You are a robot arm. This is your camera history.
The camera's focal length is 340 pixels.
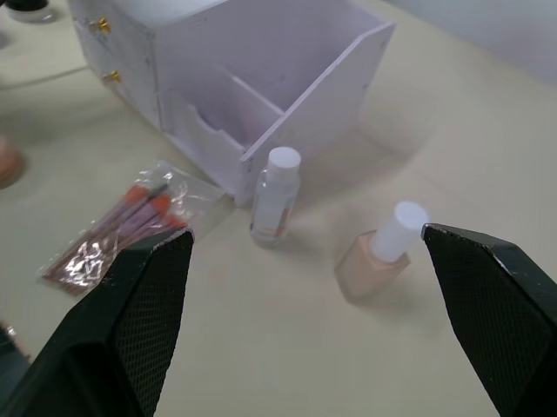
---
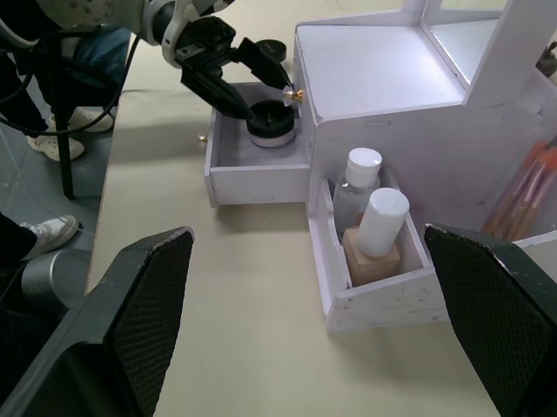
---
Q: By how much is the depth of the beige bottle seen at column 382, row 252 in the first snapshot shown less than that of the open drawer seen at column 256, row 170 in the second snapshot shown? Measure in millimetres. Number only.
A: 60
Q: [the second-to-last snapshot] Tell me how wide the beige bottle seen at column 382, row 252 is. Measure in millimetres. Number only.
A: 37
